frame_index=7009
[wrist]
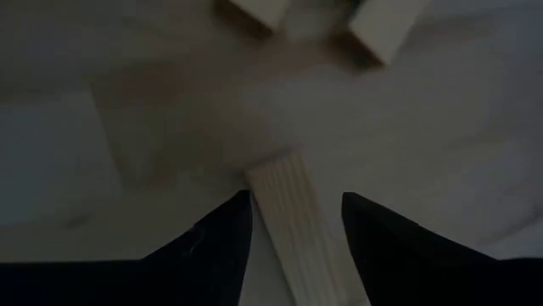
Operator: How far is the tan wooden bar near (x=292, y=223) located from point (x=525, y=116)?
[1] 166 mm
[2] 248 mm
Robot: 1
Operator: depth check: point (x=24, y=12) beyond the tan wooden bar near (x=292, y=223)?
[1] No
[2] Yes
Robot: 1
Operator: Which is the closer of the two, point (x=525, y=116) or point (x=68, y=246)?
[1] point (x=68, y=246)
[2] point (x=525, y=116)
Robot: 1
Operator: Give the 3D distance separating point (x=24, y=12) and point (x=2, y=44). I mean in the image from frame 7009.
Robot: 13 mm
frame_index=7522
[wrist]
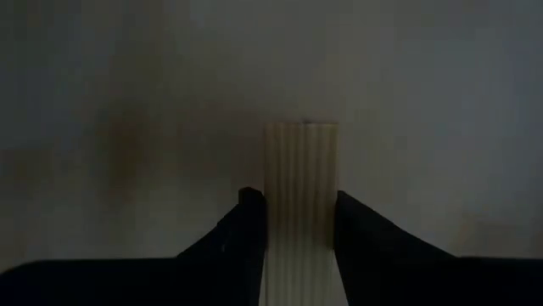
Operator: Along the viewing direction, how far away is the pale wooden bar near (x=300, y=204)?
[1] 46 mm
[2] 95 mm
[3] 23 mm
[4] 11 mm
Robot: 2
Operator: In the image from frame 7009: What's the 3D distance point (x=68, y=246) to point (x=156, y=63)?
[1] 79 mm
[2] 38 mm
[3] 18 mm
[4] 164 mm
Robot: 1
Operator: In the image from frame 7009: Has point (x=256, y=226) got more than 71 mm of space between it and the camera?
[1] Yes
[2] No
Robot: 1
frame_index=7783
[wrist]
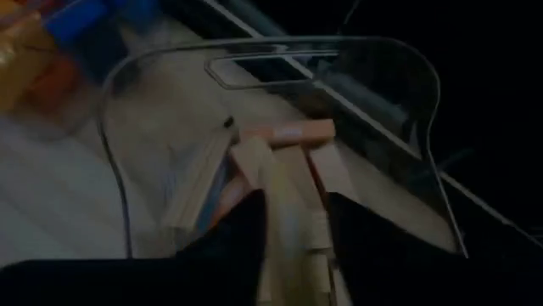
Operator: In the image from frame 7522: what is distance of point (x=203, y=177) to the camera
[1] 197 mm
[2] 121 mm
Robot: 2
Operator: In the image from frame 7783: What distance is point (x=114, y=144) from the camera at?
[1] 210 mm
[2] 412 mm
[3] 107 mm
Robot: 1
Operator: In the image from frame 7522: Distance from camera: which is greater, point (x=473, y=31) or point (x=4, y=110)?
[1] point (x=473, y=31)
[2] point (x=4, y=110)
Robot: 1
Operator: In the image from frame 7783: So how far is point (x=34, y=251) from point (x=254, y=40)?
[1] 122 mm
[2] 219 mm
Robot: 2
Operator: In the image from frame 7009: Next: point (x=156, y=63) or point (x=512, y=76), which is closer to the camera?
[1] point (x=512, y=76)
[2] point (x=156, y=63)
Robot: 2
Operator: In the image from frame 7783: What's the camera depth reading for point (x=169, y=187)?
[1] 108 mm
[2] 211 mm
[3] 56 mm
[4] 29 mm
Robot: 2
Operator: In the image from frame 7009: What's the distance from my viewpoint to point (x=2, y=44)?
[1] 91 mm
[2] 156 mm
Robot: 1
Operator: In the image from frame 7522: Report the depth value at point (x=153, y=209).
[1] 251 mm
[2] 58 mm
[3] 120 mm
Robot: 3
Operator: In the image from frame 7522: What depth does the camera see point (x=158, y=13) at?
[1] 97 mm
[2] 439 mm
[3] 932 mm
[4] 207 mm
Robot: 1
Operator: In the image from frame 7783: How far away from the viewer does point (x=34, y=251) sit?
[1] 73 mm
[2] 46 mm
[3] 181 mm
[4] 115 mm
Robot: 3
